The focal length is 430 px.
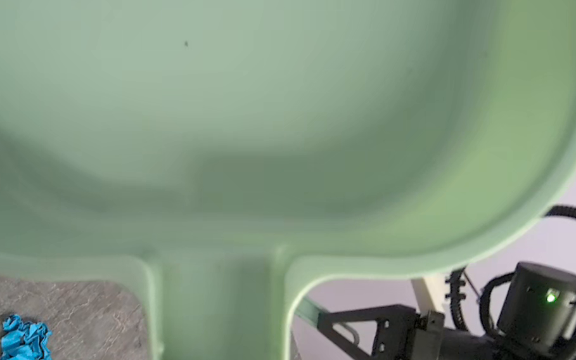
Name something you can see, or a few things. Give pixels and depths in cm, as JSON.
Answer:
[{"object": "pale green dustpan", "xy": [218, 64], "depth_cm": 9.9}]

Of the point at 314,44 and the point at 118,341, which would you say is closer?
the point at 314,44

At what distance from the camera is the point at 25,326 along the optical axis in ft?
1.154

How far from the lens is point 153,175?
99 mm

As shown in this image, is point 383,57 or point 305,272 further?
point 383,57

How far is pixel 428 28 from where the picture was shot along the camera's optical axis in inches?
4.11

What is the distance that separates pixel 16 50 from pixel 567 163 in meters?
0.112

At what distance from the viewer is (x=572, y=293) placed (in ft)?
1.254

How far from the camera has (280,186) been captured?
0.102 meters

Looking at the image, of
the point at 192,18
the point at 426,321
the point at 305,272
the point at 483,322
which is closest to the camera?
the point at 305,272

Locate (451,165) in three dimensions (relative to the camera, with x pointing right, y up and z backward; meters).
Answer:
(0.034, 0.002, -0.103)

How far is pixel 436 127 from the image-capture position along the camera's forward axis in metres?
0.105

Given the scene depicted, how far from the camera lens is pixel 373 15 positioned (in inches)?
4.03

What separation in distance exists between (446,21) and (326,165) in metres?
0.037

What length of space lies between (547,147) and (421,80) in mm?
28

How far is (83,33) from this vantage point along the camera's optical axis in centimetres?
9.4

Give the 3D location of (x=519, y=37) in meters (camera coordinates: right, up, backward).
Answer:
(0.044, 0.025, -0.099)

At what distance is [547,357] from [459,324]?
0.080 meters
